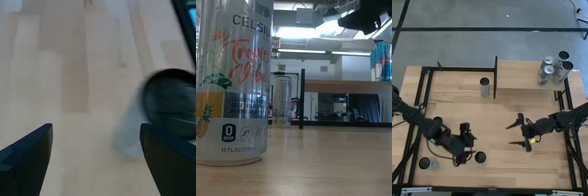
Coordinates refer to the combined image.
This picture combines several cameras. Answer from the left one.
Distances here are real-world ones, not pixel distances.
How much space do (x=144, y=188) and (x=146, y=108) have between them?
16.6 centimetres

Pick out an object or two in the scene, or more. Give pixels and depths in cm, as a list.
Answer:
- can (170, 109): 12.5 cm

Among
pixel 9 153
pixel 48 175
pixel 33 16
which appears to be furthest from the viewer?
pixel 33 16

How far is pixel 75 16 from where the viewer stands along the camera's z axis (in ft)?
1.206

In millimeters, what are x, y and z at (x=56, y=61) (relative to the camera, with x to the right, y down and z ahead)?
(-77, -68, 319)

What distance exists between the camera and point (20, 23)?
353mm

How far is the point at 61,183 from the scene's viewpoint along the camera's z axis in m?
0.237

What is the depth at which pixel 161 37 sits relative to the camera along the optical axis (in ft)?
1.156

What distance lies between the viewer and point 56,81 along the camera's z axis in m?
0.302

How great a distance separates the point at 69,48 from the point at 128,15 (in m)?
0.147

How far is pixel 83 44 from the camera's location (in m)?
0.337

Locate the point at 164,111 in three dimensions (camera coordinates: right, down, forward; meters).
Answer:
(0.045, 0.009, 0.124)

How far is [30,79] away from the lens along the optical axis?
0.301 metres

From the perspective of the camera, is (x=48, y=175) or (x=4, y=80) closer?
(x=48, y=175)

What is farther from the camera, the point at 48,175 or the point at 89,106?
the point at 89,106

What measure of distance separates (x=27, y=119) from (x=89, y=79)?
12.4 cm

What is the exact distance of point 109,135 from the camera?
269mm

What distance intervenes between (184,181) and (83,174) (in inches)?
7.71
